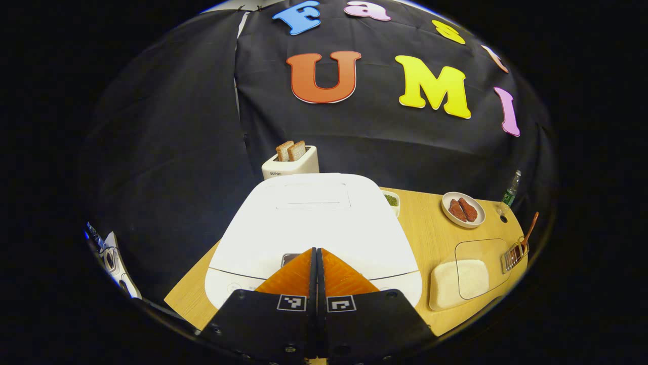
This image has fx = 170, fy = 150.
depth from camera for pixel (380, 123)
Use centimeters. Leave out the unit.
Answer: 53.6
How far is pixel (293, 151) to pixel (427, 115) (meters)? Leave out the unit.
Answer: 0.511
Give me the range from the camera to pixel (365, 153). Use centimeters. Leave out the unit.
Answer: 60.3
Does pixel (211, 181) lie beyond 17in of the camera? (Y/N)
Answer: Y.
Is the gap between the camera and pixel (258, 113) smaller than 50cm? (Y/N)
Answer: N.
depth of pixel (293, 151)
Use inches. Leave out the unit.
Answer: 17.1
